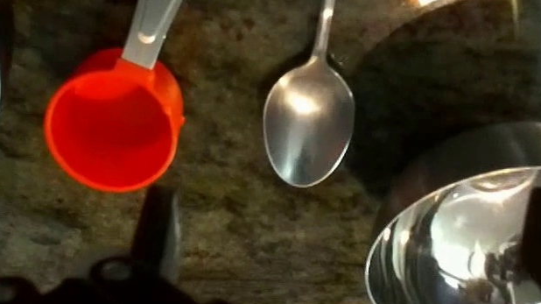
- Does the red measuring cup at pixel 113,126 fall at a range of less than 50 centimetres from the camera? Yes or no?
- Yes
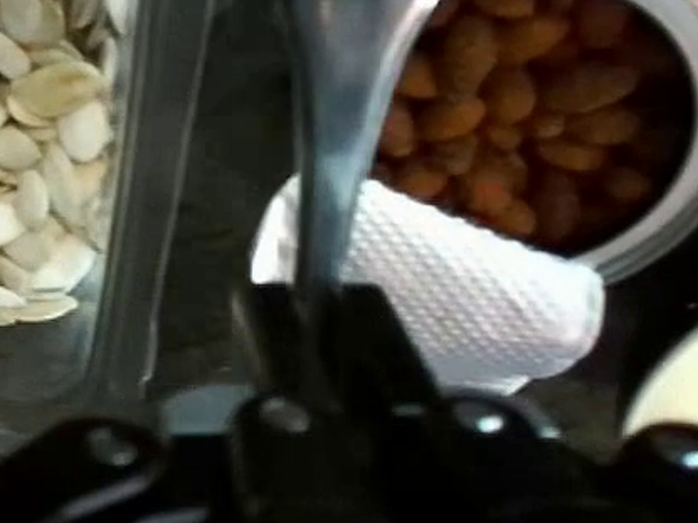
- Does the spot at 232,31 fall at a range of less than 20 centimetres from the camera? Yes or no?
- No
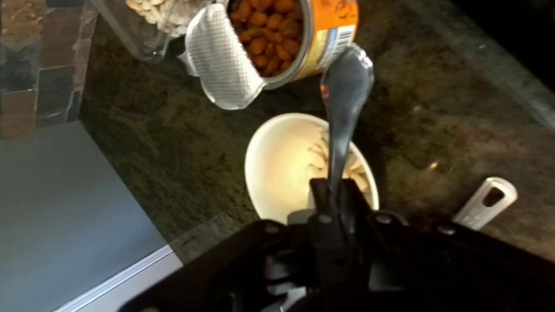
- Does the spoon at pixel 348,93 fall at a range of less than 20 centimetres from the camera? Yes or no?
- Yes
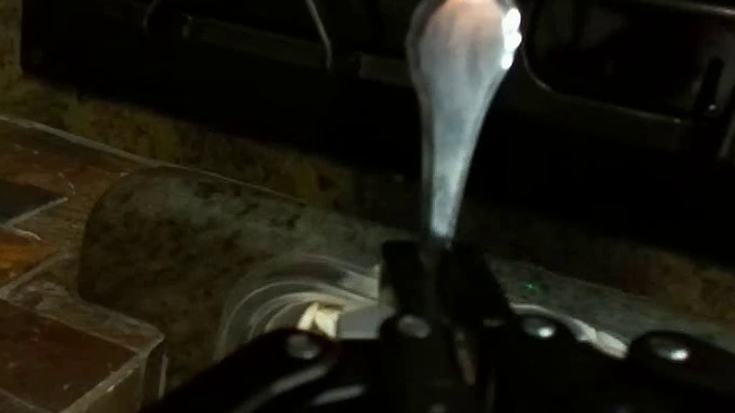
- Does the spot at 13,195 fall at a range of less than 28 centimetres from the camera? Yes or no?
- No
